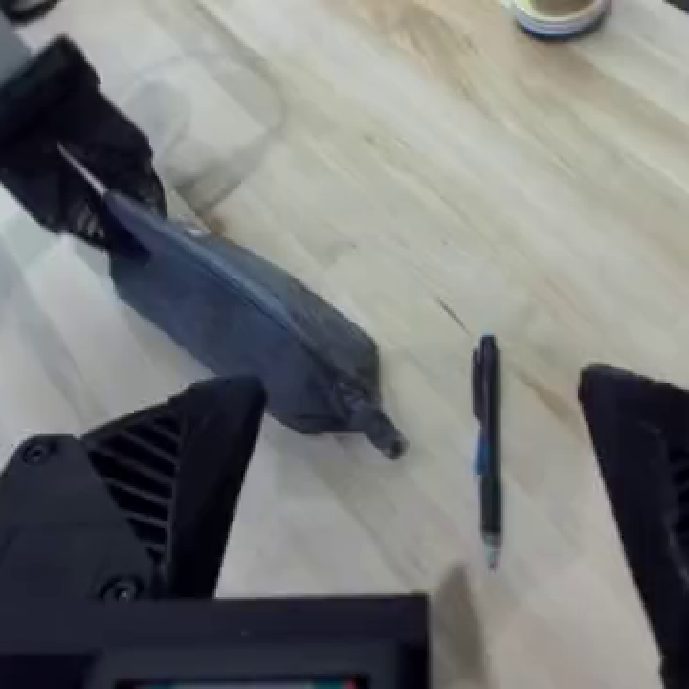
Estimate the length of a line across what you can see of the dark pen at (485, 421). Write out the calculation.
True size: about 14.4 cm
Edge pixels: (484, 335), (489, 565)
Size in the image = sqrt((489 - 484)^2 + (565 - 335)^2) = 230 px
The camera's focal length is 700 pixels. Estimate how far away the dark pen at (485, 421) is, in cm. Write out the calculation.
Distance from the camera = focal length * true size / size in the image = 700 * 14.4 / 230 = 43.8 cm
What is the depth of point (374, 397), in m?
0.451
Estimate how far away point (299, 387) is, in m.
0.429
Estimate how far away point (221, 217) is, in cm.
55.7
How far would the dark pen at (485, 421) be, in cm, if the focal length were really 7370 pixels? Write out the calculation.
Distance from the camera = focal length * true size / size in the image = 7370 * 14.4 / 230 = 461.4 cm
